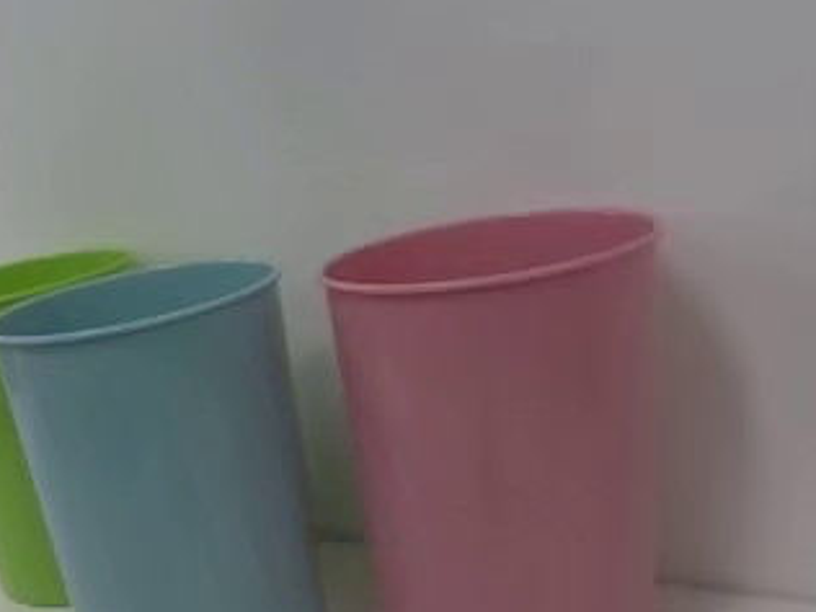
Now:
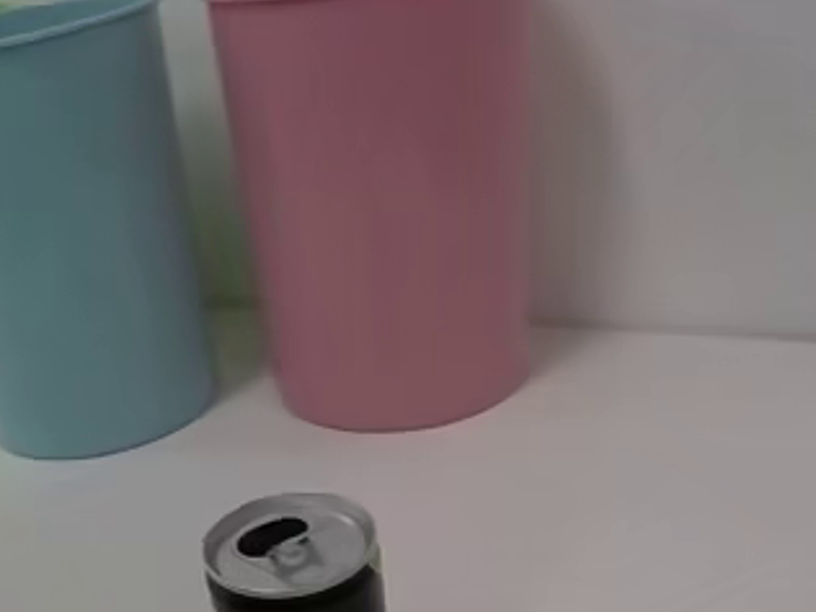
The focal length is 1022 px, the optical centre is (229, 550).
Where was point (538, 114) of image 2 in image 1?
[666, 382]
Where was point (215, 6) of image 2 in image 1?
[333, 293]
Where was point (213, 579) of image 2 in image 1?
out of view
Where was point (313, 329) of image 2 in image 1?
[426, 601]
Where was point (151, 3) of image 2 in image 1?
[271, 282]
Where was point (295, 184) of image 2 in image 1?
[410, 463]
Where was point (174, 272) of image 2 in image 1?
[285, 533]
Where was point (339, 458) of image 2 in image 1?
out of view
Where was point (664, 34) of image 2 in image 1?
[801, 314]
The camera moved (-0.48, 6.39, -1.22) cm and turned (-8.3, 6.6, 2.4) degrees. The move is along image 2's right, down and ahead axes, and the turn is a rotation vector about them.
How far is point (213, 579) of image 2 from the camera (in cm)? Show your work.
In image 1: out of view, so can't triangulate
Depth by eye ≈ 29.6 cm
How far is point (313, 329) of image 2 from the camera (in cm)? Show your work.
In image 1: (426, 601)
Lens distortion: small
Corrected for the turn = (426, 601) rotated by (8.3, -6.6, -2.4) degrees = (305, 447)
Disparity in y = 447 - 329 = 118 px
Pixels from centre = 447 - 550 = -103 px
Depth = (focal length * move down - pixels from centre * move ahead) / disparity = (1022 * 6.39 - (-103) * (-1.22)) / 118 = (6530.58 - 125.66) / 118 = 6404.92 / 118 = 54.3 cm
